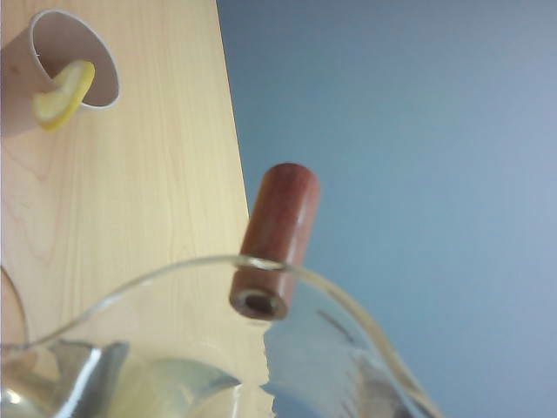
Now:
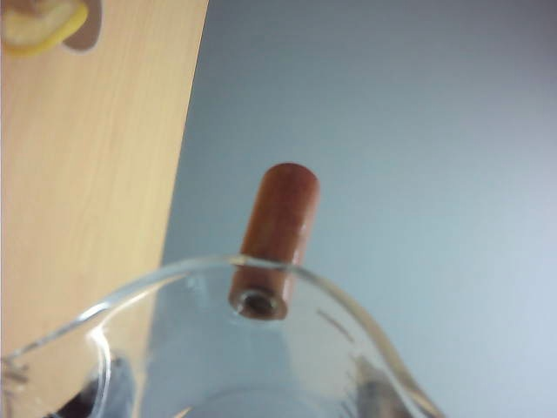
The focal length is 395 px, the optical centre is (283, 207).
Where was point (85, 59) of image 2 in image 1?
[127, 114]
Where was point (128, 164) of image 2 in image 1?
[197, 193]
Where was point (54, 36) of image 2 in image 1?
[73, 100]
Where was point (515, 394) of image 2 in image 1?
out of view
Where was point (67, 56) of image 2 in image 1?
[110, 117]
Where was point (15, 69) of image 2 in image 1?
[69, 145]
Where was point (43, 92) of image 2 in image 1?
[100, 156]
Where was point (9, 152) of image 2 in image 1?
[90, 217]
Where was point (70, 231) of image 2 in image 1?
[167, 267]
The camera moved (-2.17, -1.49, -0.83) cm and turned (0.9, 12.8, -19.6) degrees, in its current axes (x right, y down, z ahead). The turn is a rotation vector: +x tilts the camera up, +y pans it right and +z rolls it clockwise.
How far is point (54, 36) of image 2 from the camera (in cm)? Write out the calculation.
Same point in image 1: (73, 100)
Lens distortion: small
Corrected for the turn = (73, 100) rotated by (-0.9, -12.8, 19.6) degrees = (4, 2)
Disparity in x = 4 - 54 = -50 px
Pixels from centre = 4 - 283 = -279 px
Depth = (focal length · move right - pixels from centre · move ahead) / disparity = (395 · (-2.17) - (-279) · (-0.83)) / (-50) = (-857.15 - 231.57) / (-50) = -1088.72 / (-50) = 21.8 cm
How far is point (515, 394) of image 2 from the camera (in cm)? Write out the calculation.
Same point in image 1: out of view, so can't triangulate
Depth ≈ 80.1 cm
